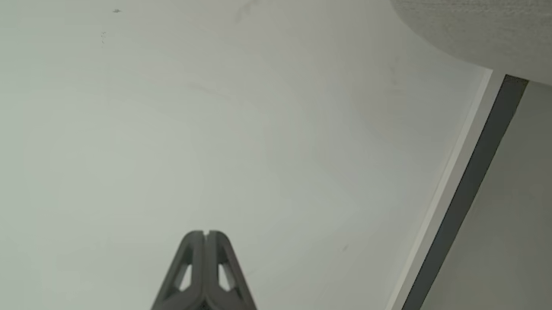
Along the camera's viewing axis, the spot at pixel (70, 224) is 54.9 cm out.
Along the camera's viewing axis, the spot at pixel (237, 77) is 54.0 cm out.
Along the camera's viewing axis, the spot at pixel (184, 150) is 55.5 cm out.
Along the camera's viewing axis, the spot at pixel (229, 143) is 56.8 cm out.
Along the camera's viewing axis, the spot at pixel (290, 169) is 60.5 cm out.
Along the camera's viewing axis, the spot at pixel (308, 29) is 54.3 cm out.
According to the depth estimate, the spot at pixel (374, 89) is 59.4 cm from the camera.
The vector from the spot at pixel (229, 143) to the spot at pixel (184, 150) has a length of 6.9 cm.
